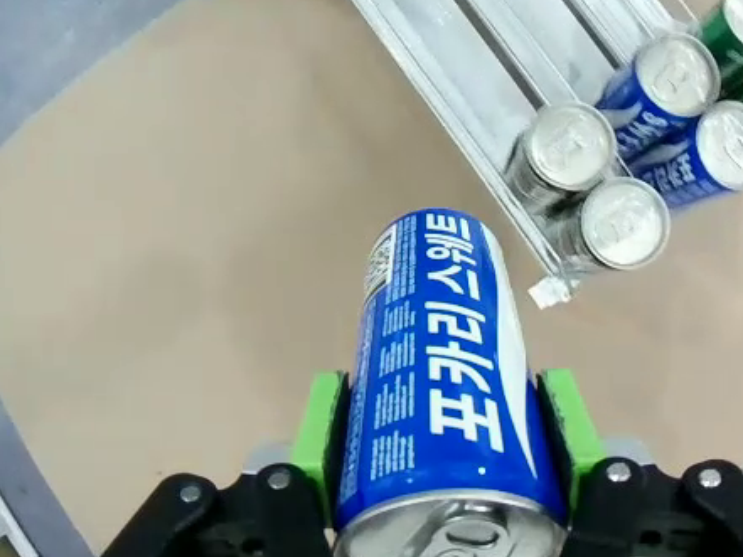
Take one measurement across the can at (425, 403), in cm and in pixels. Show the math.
Physical span ≈ 4.1 cm
Opposite edges: (351, 403), (536, 403)
Span in the image = 536 − 351 = 185 px
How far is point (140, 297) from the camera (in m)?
0.433
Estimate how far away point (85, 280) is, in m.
0.432
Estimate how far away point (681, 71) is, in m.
0.330
